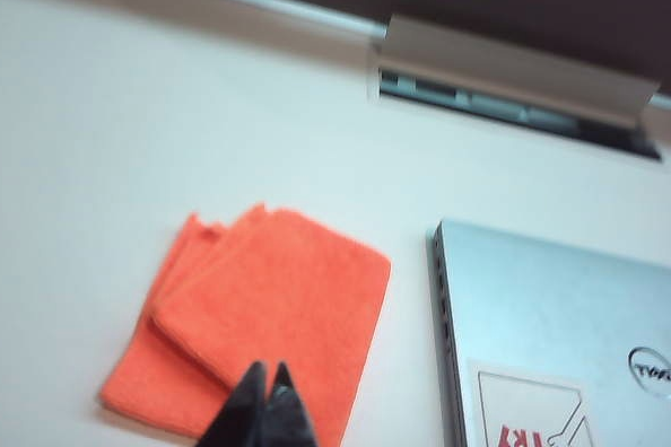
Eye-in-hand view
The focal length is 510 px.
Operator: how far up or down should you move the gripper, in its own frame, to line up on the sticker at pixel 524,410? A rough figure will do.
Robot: Go 0.23 m down.
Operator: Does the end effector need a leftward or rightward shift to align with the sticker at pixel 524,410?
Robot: Right!
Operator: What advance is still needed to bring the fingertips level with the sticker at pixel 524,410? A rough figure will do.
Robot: Close to 0.16 m.
